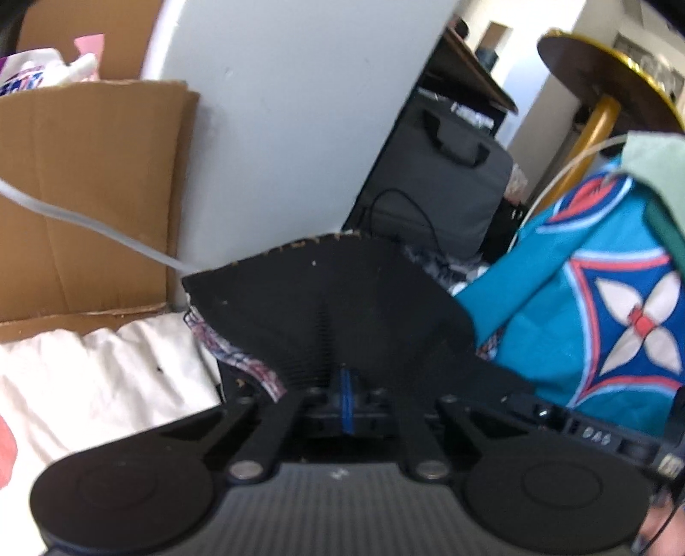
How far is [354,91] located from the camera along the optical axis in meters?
0.229

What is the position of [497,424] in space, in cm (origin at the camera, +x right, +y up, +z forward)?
(4.4, -3.4, 7.7)

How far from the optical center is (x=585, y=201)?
9.25 inches

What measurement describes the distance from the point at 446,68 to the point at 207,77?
47.0 centimetres

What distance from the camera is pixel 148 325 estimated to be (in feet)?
0.761

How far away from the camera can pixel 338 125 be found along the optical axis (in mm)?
249

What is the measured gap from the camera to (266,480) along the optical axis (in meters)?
0.057

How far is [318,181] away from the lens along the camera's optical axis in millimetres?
287

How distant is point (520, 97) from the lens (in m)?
1.273

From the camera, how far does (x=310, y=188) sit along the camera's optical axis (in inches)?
11.34

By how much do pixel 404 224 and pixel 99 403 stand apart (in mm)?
538

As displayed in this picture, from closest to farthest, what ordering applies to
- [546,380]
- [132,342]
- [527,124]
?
[132,342]
[546,380]
[527,124]

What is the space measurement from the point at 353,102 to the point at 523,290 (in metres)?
0.244

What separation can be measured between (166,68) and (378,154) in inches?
8.63

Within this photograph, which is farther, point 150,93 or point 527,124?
point 527,124

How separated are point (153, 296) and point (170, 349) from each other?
0.063 m

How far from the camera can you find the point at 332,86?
21.6cm

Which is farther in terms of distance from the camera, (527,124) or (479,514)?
(527,124)

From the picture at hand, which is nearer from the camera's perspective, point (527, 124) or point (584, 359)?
point (584, 359)

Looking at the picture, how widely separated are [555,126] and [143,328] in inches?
90.06

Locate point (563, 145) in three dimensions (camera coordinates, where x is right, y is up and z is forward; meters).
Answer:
(1.580, 1.125, 1.620)

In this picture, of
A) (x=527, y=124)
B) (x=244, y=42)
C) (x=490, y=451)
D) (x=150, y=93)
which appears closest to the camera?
(x=490, y=451)

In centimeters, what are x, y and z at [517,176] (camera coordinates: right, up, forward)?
(88.6, 63.8, 131.6)
